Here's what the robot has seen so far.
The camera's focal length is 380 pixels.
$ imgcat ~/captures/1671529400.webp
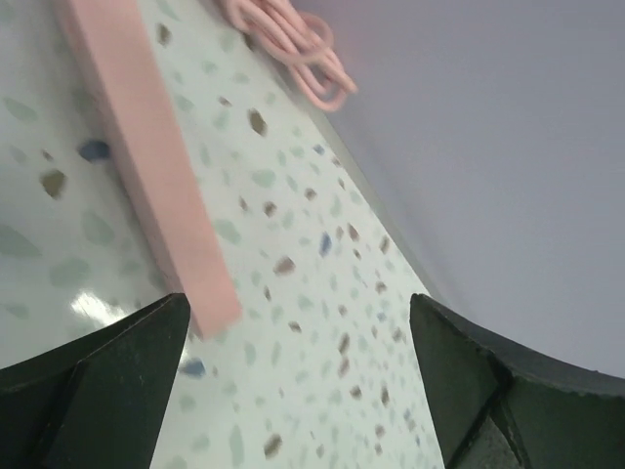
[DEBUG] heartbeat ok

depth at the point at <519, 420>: 7.0 centimeters.
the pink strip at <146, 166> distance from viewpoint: 20.6 centimeters.
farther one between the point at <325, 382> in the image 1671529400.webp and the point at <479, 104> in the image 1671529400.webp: The point at <325, 382> in the image 1671529400.webp.
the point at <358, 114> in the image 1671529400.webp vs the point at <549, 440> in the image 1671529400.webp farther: The point at <358, 114> in the image 1671529400.webp.
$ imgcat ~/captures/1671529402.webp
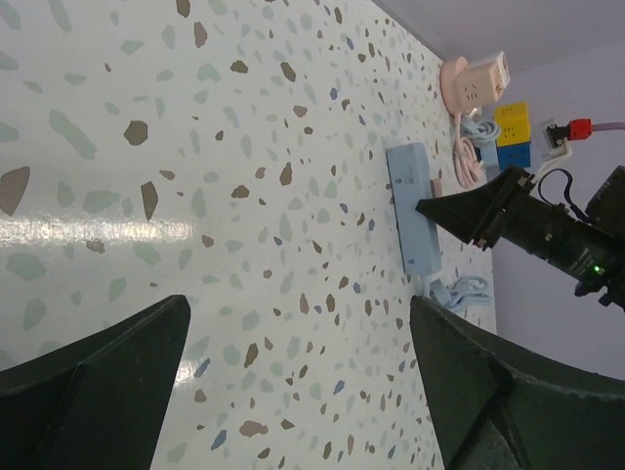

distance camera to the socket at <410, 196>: 49.4 centimeters.
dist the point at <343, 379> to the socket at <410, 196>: 24.2 centimeters.
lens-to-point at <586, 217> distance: 39.8 centimeters.
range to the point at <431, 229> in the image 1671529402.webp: 49.7 centimeters.
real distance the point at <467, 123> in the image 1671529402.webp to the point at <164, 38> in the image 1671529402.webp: 56.1 centimeters.
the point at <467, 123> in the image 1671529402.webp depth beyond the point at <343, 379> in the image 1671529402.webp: 27.7 centimeters.
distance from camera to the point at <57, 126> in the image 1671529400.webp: 18.8 centimeters.
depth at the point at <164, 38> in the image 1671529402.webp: 27.1 centimeters.
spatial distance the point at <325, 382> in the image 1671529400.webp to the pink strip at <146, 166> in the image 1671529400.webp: 24.7 centimeters.
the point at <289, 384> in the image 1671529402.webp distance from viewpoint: 34.3 centimeters.
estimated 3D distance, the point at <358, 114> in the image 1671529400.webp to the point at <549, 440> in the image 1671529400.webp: 31.2 centimeters.
